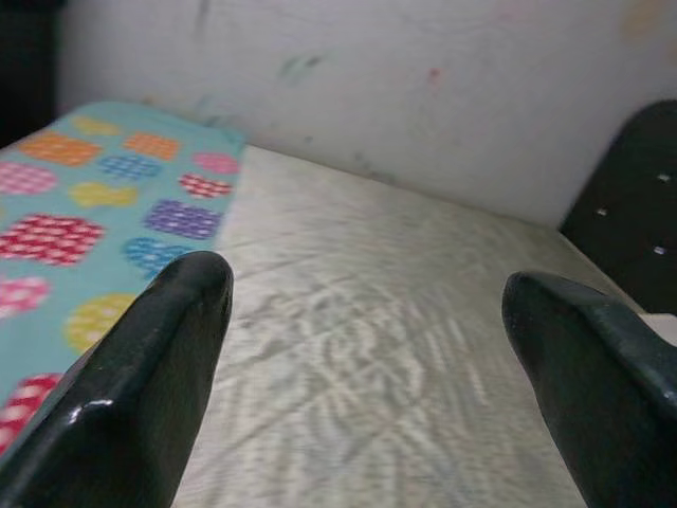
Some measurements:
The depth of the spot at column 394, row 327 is 0.805 metres.
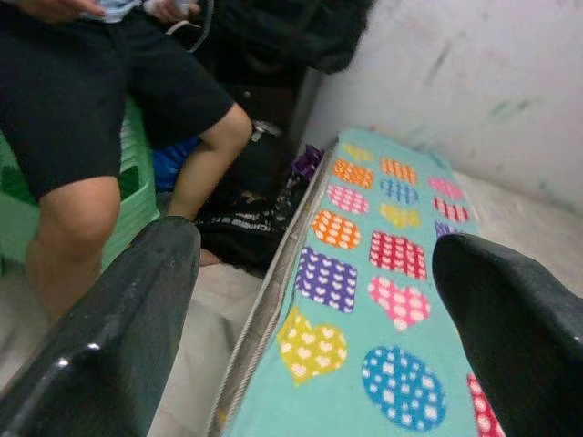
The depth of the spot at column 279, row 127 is 1.215 metres.
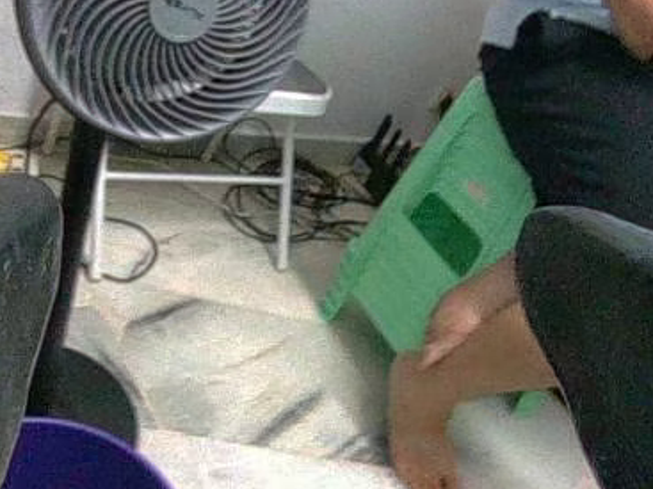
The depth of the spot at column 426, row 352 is 1.077 metres.
